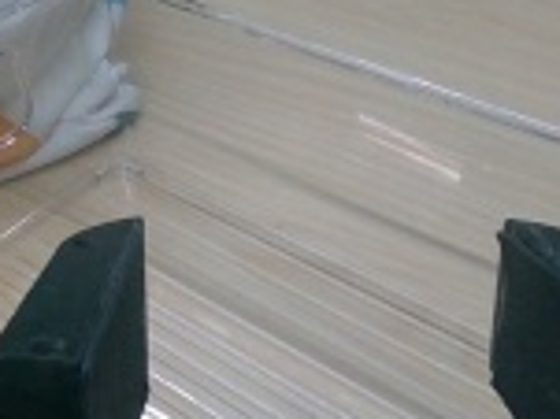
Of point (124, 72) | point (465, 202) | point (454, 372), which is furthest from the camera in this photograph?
point (124, 72)

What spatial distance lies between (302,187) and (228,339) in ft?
0.248

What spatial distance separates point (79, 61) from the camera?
0.300 m

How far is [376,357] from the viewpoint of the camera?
0.237 metres

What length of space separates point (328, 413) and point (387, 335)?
0.034 m

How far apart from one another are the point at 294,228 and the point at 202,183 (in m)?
0.042

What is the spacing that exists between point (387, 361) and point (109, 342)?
0.552 ft

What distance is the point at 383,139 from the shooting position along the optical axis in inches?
12.58

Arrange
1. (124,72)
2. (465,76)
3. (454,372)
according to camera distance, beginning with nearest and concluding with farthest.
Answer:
(454,372) → (124,72) → (465,76)

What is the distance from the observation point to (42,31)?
27.2cm

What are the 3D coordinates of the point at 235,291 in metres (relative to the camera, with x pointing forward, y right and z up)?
(0.258, -0.014, -0.026)

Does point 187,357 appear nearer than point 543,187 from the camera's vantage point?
Yes

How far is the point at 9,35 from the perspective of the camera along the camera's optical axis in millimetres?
260

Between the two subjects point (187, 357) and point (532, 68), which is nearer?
point (187, 357)

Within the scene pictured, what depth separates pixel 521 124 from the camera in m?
0.327

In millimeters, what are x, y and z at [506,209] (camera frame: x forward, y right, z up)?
(288, 80, 0)

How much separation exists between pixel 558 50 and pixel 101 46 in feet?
0.669

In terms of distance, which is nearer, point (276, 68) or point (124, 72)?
point (124, 72)

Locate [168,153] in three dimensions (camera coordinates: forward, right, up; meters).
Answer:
(0.314, -0.043, 0.021)

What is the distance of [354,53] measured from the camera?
370 millimetres

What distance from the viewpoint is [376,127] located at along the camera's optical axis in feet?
1.067

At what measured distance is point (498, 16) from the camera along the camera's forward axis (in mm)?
396
